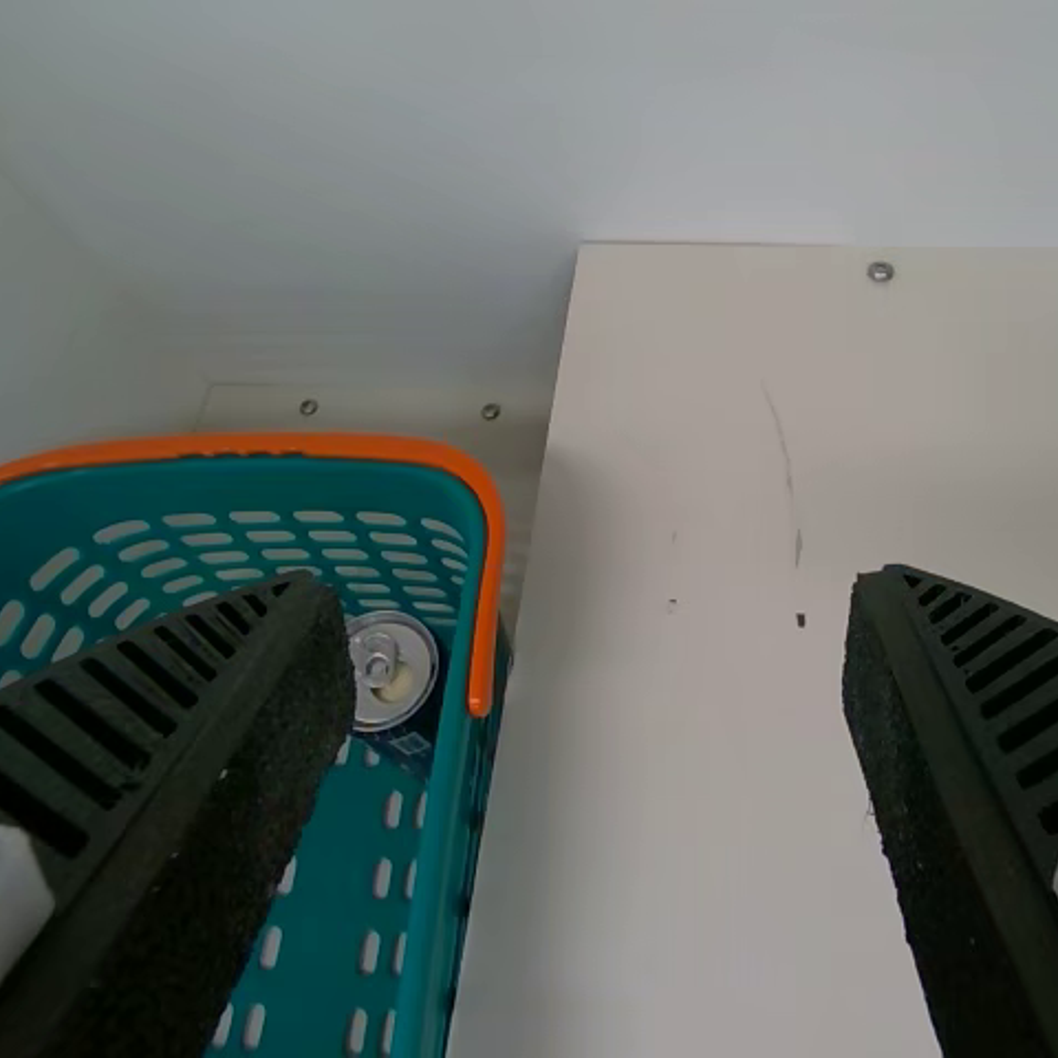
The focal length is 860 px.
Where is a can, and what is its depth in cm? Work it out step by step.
Position in the image: (393, 668)
Endpoints: (393, 611), (393, 759)
Span in the image = 759 − 611 = 148 px
Real span ≈ 6.6 cm
Distance = focal length × real span ÷ span in the image = 860 × 6.6 ÷ 148 = 38.4 cm
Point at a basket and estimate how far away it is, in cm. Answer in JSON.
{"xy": [483, 598], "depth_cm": 32.3}
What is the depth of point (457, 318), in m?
0.555
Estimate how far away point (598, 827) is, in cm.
34.8
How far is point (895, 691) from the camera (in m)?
0.095
